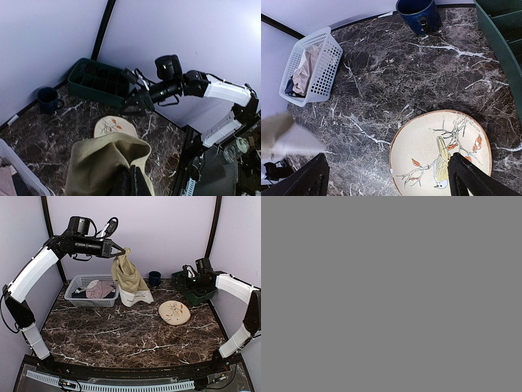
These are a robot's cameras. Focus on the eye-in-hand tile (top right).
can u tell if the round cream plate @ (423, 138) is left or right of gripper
right

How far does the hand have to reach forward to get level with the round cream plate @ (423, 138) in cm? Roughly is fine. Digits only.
14

